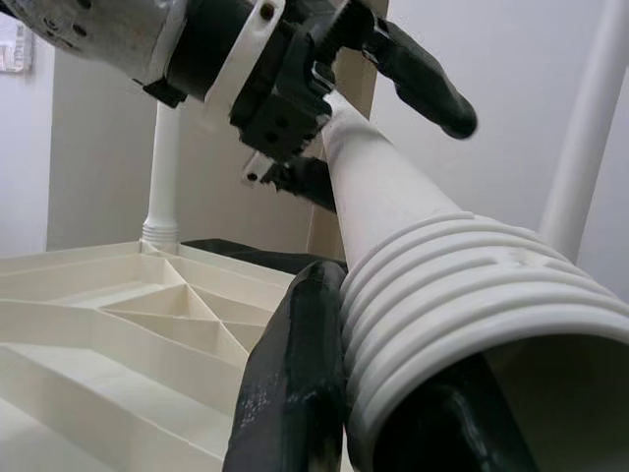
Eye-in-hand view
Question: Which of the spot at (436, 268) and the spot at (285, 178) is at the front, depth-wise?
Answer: the spot at (436, 268)

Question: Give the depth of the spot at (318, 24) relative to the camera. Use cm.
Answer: 15.8 centimeters

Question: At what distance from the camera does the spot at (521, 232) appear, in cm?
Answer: 6.8 centimeters

